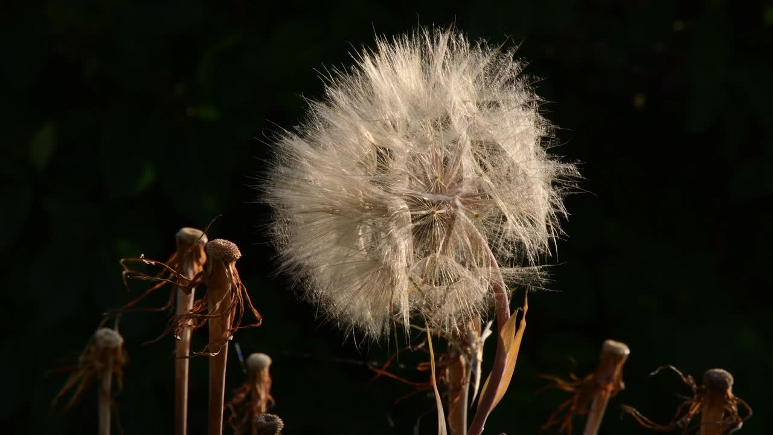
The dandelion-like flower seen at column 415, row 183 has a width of eight centimetres.
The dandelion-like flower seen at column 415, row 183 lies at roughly thirty-one centimetres from the camera.
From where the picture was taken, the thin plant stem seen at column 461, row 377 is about thirty-two centimetres away.
